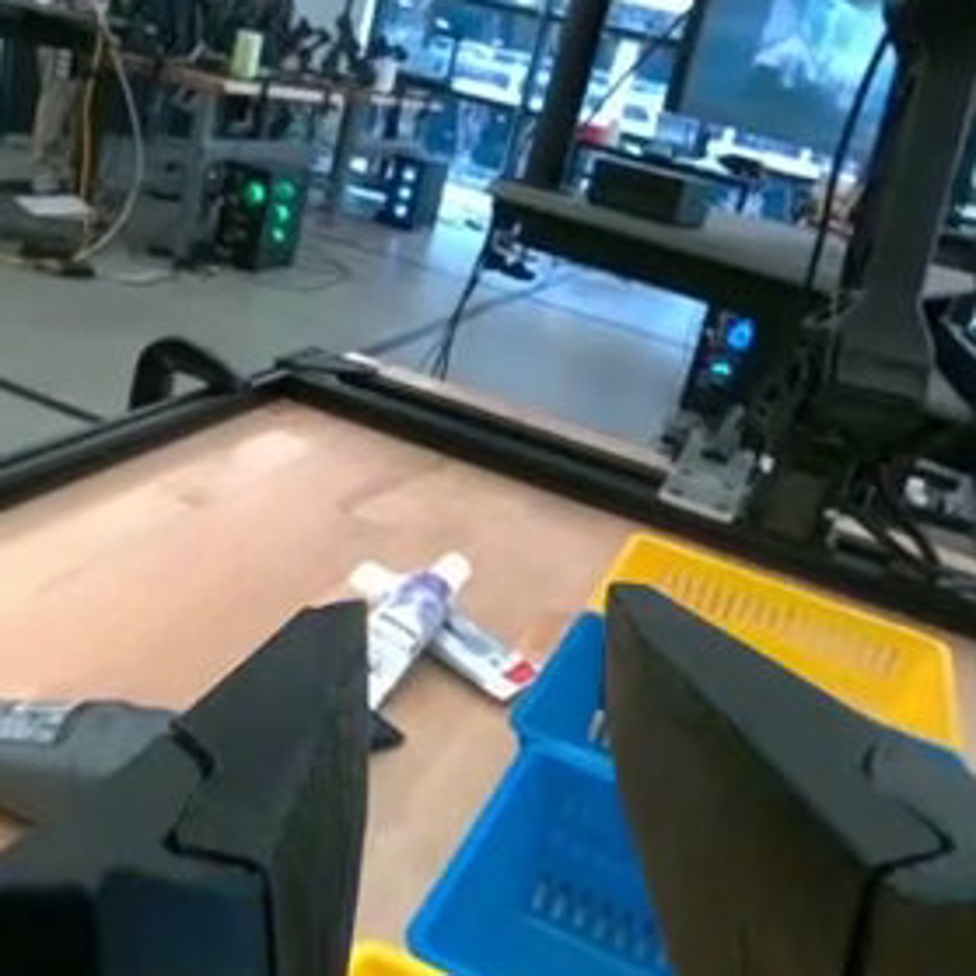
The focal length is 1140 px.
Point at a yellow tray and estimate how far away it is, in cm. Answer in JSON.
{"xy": [858, 655], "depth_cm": 54.9}
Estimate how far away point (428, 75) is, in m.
5.363
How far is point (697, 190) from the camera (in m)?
1.242
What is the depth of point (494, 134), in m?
5.372
